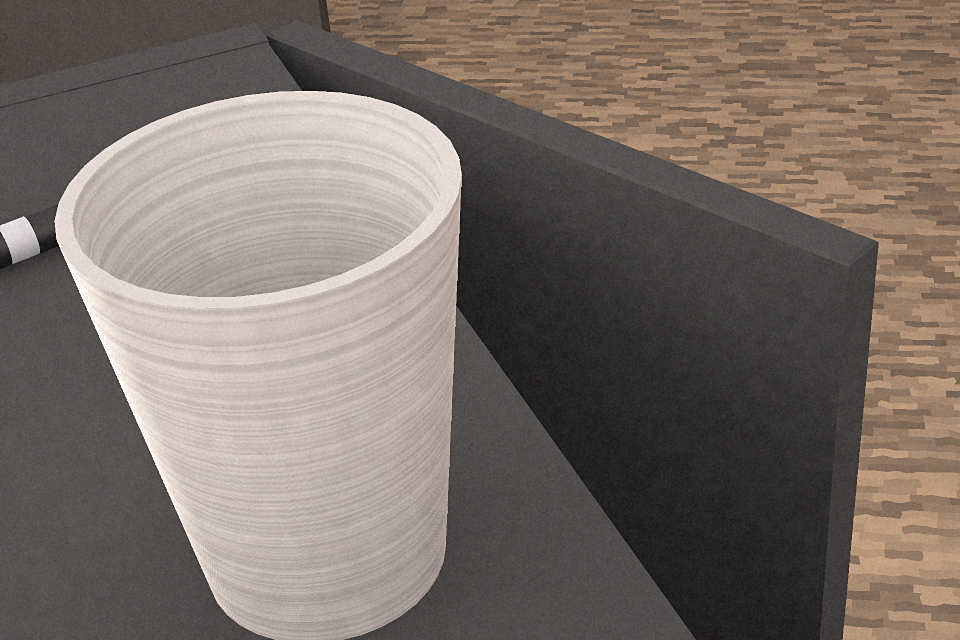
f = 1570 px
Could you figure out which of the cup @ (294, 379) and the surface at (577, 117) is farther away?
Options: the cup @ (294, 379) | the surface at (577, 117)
the surface at (577, 117)

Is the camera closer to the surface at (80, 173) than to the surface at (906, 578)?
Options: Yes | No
Yes

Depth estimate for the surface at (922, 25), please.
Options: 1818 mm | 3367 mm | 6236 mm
3367 mm

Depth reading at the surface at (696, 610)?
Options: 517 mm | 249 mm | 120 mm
517 mm

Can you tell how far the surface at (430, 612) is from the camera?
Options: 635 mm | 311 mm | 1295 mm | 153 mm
311 mm

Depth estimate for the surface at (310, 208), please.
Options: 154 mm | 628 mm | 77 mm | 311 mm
311 mm

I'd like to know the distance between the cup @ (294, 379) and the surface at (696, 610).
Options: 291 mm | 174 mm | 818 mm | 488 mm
291 mm

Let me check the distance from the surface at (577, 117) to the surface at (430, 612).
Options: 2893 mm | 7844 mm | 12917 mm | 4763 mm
2893 mm

